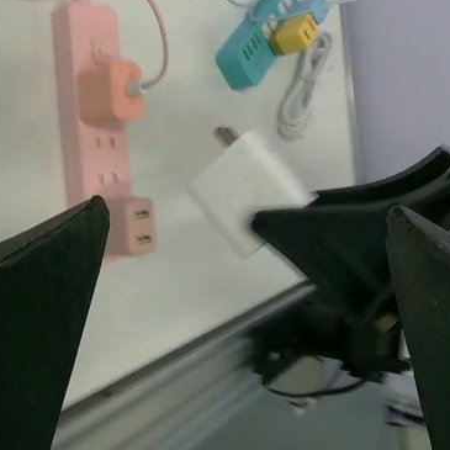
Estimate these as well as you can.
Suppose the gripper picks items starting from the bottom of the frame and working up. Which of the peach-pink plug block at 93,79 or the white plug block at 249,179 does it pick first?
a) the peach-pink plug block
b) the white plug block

b

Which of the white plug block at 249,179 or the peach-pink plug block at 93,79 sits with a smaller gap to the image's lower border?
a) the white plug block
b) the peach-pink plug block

a

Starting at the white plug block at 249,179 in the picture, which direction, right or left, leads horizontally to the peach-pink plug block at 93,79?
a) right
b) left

b

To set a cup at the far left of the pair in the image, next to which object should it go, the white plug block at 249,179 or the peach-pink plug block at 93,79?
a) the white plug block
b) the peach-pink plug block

b

